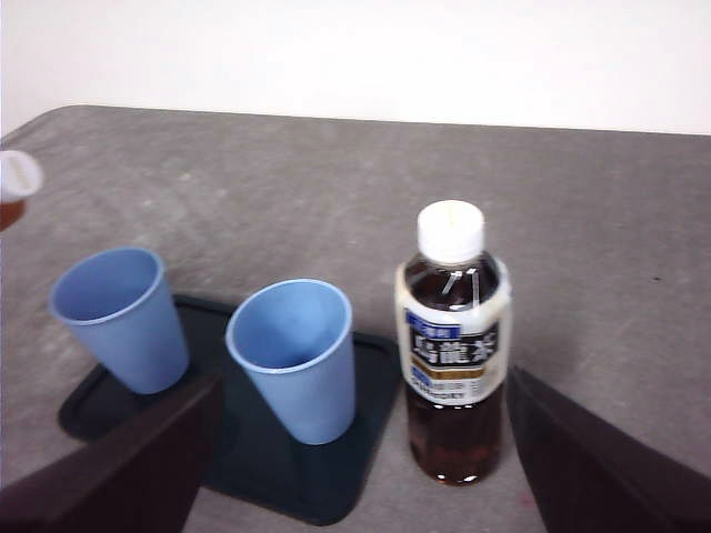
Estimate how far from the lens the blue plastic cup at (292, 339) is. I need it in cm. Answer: 34.7
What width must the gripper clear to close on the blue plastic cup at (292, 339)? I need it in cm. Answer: 6.6
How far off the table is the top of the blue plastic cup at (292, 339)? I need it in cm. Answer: 8.3
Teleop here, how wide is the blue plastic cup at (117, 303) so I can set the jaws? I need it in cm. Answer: 7.2
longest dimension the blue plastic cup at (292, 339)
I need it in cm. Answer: 10.1
